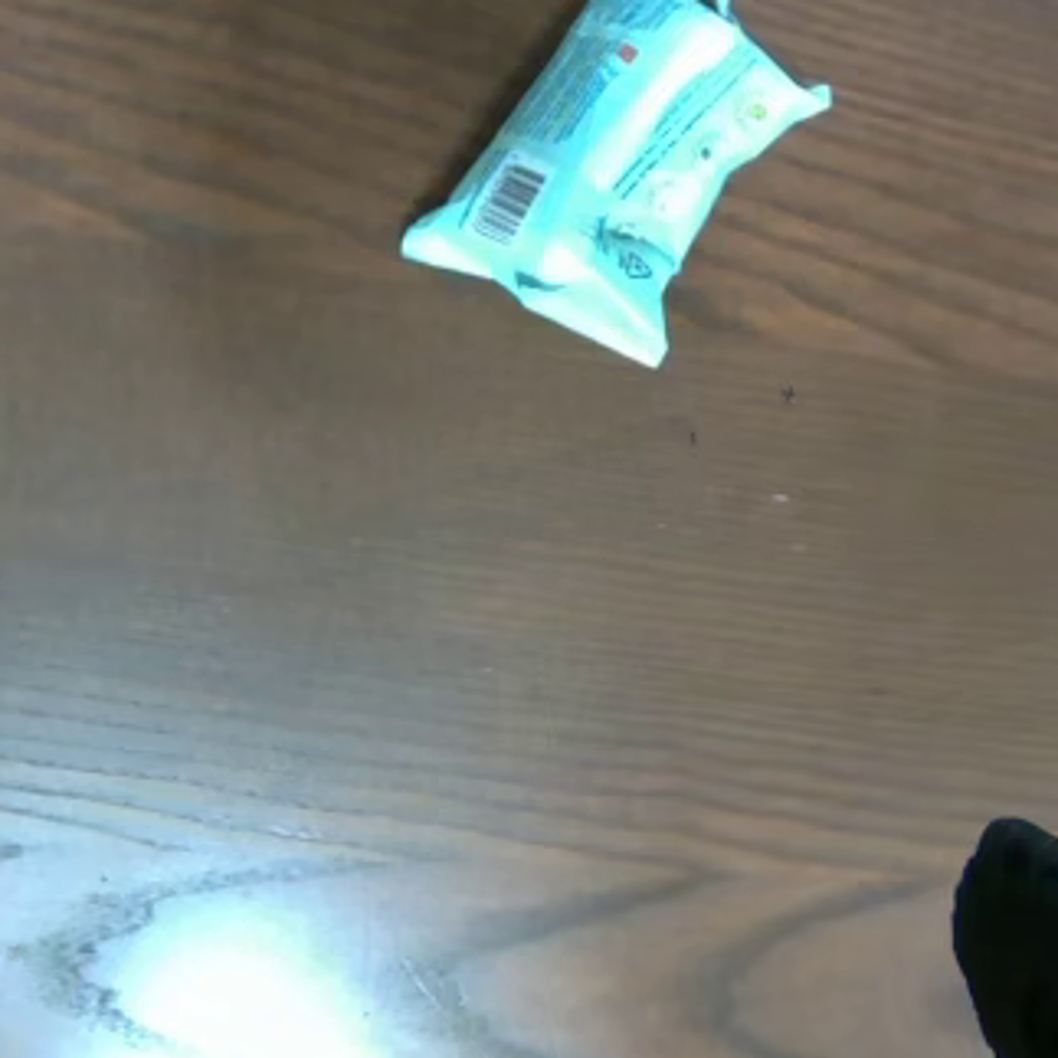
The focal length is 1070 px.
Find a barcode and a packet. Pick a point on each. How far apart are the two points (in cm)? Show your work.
Barcode: pixel (509, 204), depth ~ 30.9 cm
Packet: pixel (660, 103), depth ~ 31.8 cm
Offset in the image plane ~ 5.7 cm
Depth offset = 31.8 - 30.9 = 0.9 cm
Total distance = sqrt(offset in the image plane**2 + depth offset**2) = sqrt(5.7**2 + 0.9**2) = 5.8 cm
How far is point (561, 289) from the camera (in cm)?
31.6
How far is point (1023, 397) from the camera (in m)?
0.383
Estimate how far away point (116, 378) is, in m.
0.317
